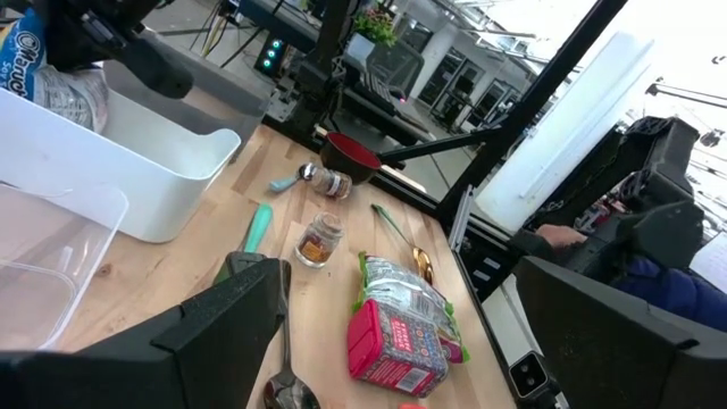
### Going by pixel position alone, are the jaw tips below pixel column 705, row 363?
no

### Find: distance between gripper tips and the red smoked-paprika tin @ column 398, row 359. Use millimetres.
241 millimetres

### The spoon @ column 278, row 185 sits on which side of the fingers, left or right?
left

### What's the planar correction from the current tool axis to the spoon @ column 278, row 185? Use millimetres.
left: 137 millimetres, down: 94 millimetres

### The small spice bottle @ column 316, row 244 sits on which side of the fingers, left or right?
left

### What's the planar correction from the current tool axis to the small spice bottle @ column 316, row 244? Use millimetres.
left: 69 millimetres, down: 128 millimetres

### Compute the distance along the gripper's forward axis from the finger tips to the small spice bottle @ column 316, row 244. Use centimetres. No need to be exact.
29 centimetres

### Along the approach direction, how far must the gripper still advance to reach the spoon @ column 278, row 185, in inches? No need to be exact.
16 inches

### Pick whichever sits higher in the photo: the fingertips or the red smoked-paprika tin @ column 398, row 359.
the fingertips

